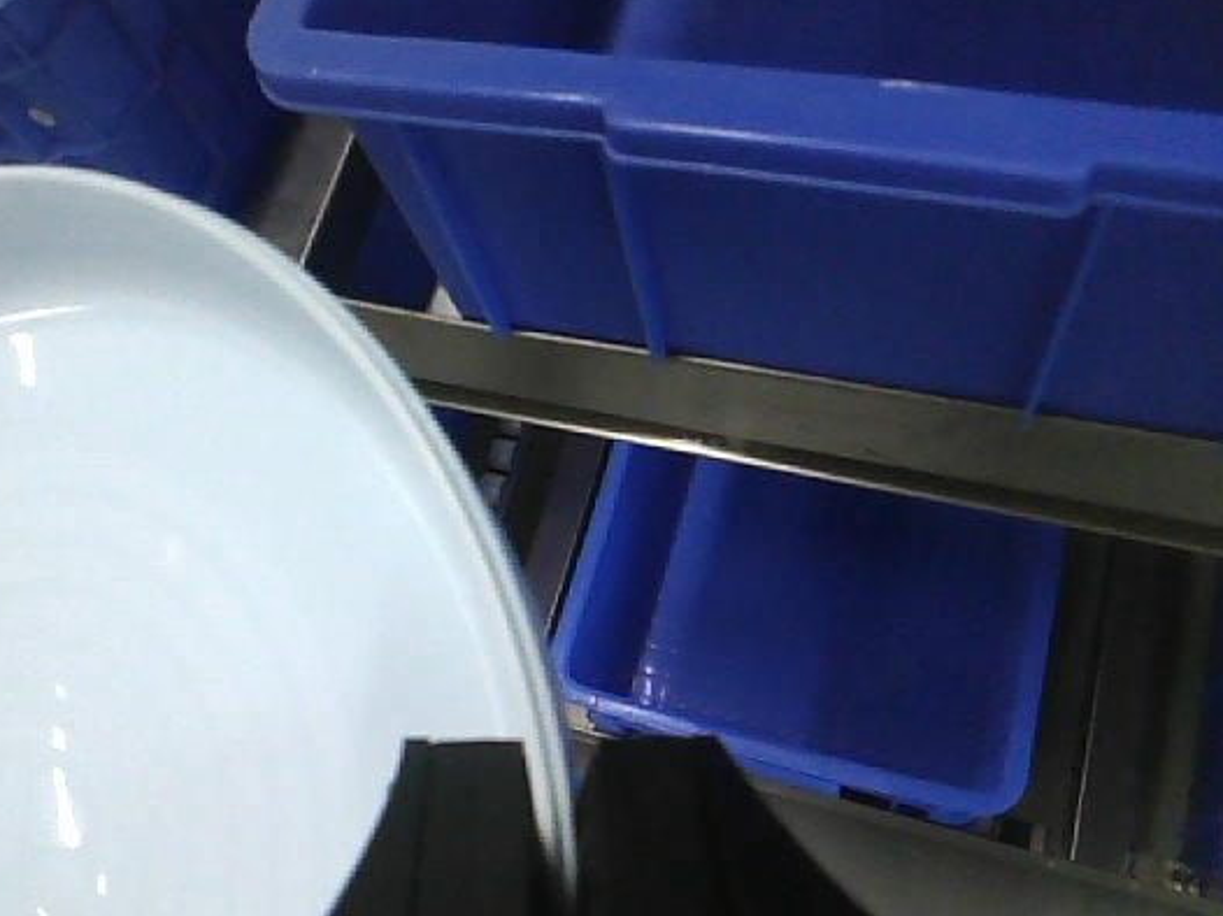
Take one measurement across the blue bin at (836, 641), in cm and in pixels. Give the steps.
Physical size ≈ 37.9 cm
Endpoints: (571, 588), (1040, 682)
Size in the image = sqrt((1040 - 571)^2 + (682 - 588)^2) = 478 px
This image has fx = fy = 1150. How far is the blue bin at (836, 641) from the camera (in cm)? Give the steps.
Distance from the camera = focal length * physical size / size in the image = 1150 * 37.9 / 478 = 91.2 cm
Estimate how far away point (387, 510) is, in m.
0.148
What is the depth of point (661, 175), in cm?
32.8
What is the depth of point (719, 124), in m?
0.303
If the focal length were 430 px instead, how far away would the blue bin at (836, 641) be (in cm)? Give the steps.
Distance from the camera = focal length * physical size / size in the image = 430 * 37.9 / 478 = 34.1 cm
